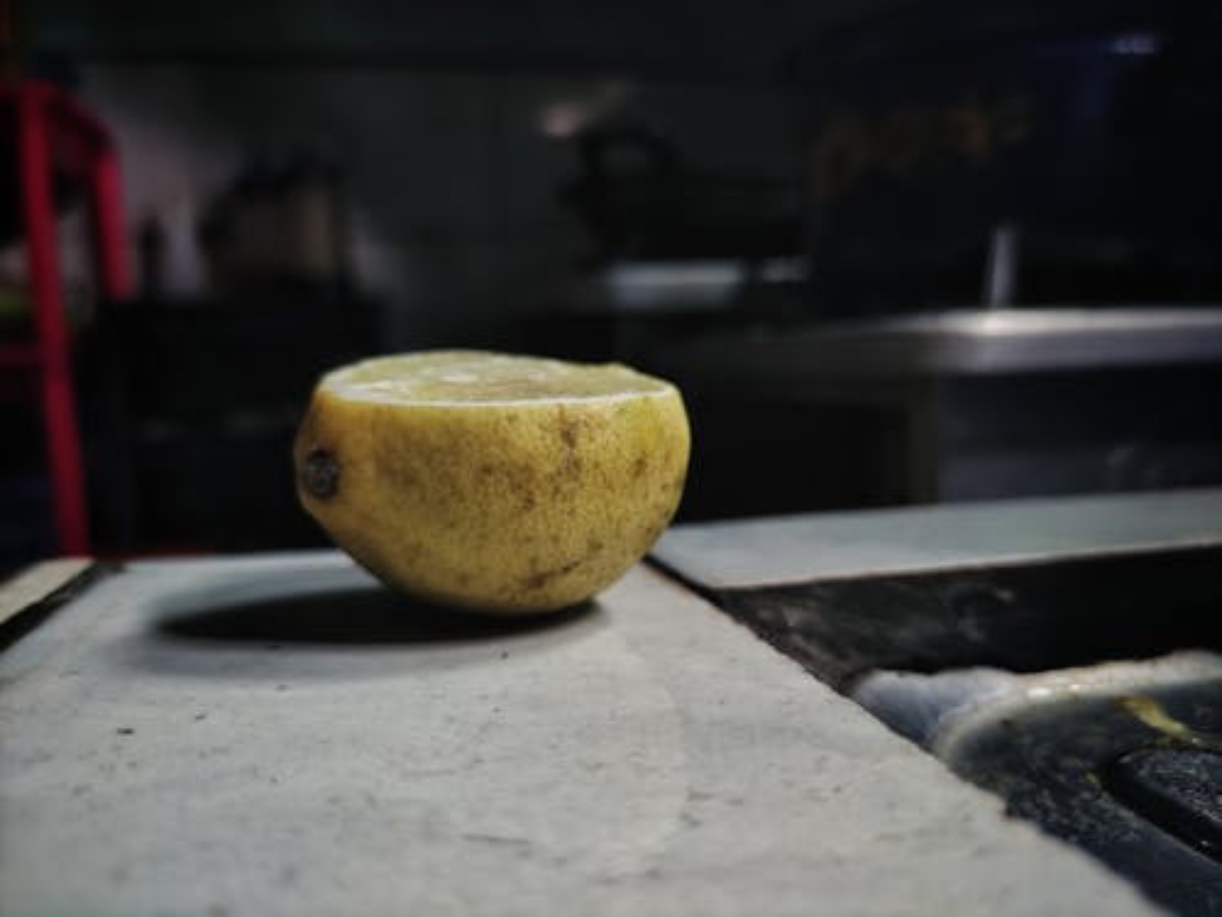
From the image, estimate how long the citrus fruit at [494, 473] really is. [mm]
About 56mm, I think.

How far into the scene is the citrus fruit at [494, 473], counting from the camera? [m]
About 0.216m.

